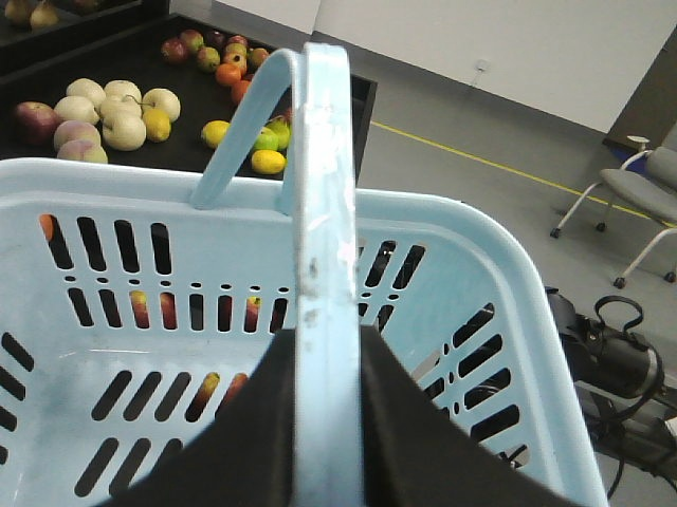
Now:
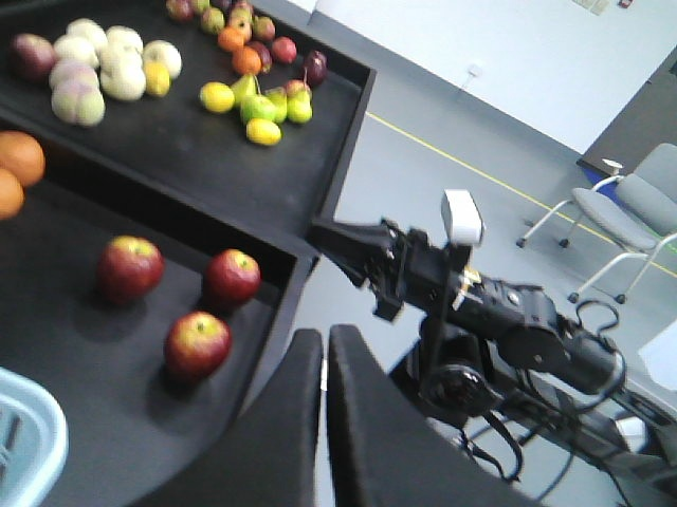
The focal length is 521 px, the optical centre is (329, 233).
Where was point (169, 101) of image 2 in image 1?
[172, 145]
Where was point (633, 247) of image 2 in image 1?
[674, 222]
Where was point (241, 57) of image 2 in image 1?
[240, 90]
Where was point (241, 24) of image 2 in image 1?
[236, 58]
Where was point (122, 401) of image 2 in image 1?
hidden
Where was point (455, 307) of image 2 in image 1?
hidden
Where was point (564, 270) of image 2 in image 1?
[604, 255]
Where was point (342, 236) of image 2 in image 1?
moved
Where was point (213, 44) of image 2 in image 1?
[210, 82]
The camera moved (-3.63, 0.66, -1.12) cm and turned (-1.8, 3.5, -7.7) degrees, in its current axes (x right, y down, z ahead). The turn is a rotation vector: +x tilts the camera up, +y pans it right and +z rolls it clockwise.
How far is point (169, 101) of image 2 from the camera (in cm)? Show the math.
Same point in image 1: (172, 145)
Lens distortion: small
Without the rotation = (172, 145) rotated by (1.8, -3.5, 7.7) degrees = (150, 103)
Shift in x = 150 - 169 = -19 px
Pixels from centre = 150 - 329 = -179 px
Depth = (focal length * move right - pixels from centre * move ahead) / shift = (521 * (-3.63) - (-179) * (-1.12)) / (-19) = (-1891.23 - 200.48) / (-19) = -2091.71 / (-19) = 110.1 cm
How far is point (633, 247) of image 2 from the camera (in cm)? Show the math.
Same point in image 1: (674, 222)
Lens distortion: small
Without the rotation = (674, 222) rotated by (1.8, -3.5, 7.7) degrees = (629, 249)
Shift in x = 629 - 633 = -4 px, too small to triangulate
Depth: about 280.6 cm
